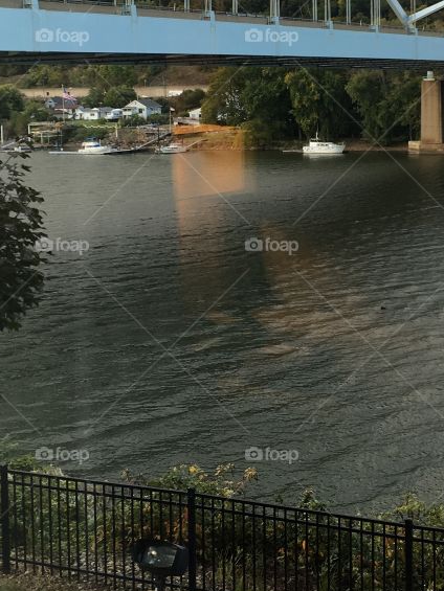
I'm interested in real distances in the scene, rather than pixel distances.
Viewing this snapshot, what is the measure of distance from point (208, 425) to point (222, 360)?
14.6ft

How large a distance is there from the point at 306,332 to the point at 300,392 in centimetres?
523

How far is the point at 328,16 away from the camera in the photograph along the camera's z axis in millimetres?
51686

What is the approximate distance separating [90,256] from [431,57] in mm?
31049

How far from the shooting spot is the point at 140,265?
114 feet

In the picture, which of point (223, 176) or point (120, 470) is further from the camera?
point (223, 176)

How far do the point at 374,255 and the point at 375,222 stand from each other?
854 centimetres

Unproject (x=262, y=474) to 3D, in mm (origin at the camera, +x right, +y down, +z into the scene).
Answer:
(599, 2610, 15893)

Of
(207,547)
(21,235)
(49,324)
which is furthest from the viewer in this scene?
(49,324)

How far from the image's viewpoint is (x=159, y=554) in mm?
9205

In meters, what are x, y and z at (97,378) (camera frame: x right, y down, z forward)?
(-2.49, 1.64, 21.67)

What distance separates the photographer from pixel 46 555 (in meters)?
10.7

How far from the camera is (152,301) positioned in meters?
29.0

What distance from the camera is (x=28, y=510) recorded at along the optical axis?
11.2m

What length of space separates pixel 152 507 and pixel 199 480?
236 centimetres

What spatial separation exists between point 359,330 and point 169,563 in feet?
54.8

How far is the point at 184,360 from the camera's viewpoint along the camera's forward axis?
2282cm

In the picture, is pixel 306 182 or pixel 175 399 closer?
pixel 175 399

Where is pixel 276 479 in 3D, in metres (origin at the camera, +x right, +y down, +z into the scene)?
(0.81, 2.66, 15.74)

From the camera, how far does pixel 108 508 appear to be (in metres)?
12.2

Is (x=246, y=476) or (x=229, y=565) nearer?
(x=229, y=565)

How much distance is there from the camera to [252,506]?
9886mm

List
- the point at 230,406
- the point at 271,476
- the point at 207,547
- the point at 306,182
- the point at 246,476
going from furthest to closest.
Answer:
1. the point at 306,182
2. the point at 230,406
3. the point at 271,476
4. the point at 246,476
5. the point at 207,547
